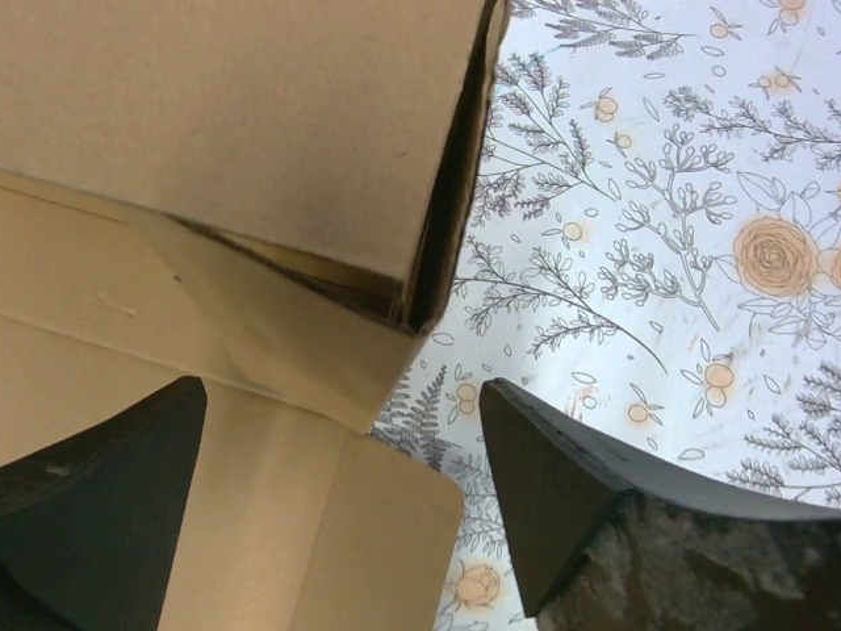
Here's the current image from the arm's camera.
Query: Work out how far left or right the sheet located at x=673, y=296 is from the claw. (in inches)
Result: Roughly 6.2 inches right for the sheet located at x=673, y=296.
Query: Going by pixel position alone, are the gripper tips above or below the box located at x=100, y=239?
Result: The gripper tips appear below the box located at x=100, y=239 in the shot.
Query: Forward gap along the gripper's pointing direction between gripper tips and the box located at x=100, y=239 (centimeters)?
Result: 12.6 centimeters.
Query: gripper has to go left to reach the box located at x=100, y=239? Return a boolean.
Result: true
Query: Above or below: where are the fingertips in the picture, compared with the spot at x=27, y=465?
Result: In the picture, the fingertips are above the spot at x=27, y=465.
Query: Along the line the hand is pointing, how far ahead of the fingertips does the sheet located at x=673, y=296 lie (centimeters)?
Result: About 9.9 centimeters, forward only.
